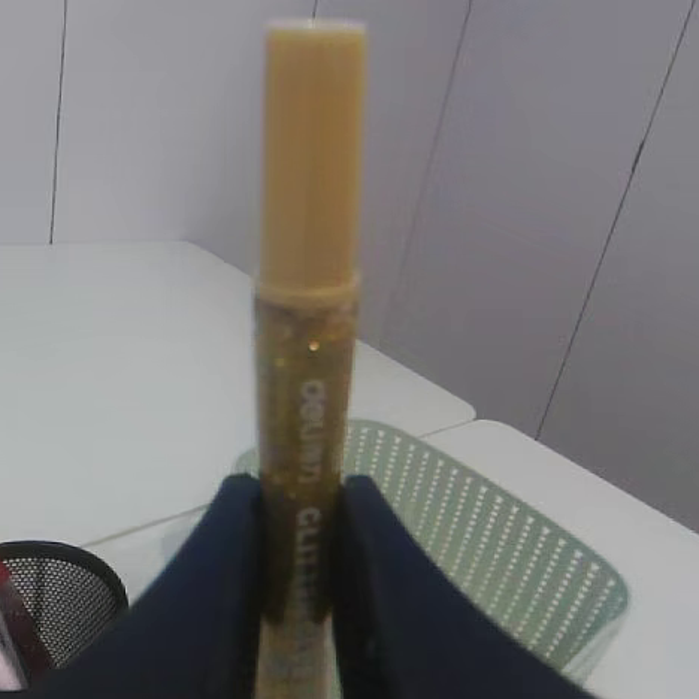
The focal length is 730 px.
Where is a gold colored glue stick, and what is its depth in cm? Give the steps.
Pixel: (309, 286)
Edges: (255, 367), (351, 370)
Span in the image = sqrt((351 - 255)^2 + (370 - 367)^2) = 96 px
Actual span: about 1.3 cm
Depth = focal length * actual span / span in the image = 730 * 1.3 / 96 = 9.9 cm
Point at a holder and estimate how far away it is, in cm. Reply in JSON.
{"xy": [61, 599], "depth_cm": 33.6}
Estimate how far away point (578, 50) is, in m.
1.20
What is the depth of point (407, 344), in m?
1.52
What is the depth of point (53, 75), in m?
0.94
